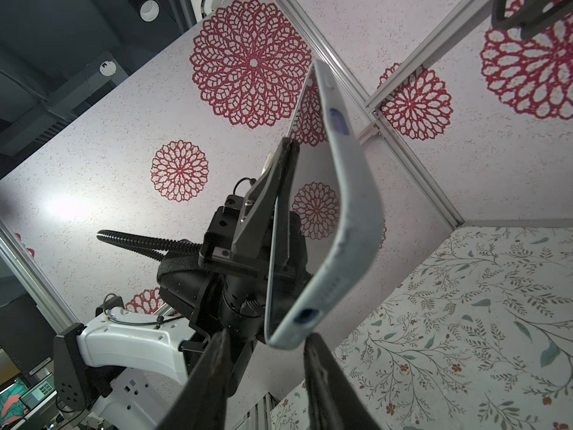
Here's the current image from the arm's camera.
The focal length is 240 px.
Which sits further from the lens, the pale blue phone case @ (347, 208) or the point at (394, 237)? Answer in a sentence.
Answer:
Between the pale blue phone case @ (347, 208) and the point at (394, 237), the one that lies farther from the camera is the point at (394, 237).
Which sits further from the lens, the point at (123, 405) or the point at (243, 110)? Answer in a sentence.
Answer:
Between the point at (123, 405) and the point at (243, 110), the one that lies farther from the camera is the point at (243, 110).
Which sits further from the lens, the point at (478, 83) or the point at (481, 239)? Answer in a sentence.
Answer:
Between the point at (478, 83) and the point at (481, 239), the one that lies farther from the camera is the point at (481, 239).
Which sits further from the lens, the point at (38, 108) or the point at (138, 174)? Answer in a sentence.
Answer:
Between the point at (38, 108) and the point at (138, 174), the one that lies farther from the camera is the point at (38, 108).
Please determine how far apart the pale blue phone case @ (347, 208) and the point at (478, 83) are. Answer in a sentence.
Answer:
The point at (478, 83) lies at a distance from the pale blue phone case @ (347, 208) of about 617 mm.
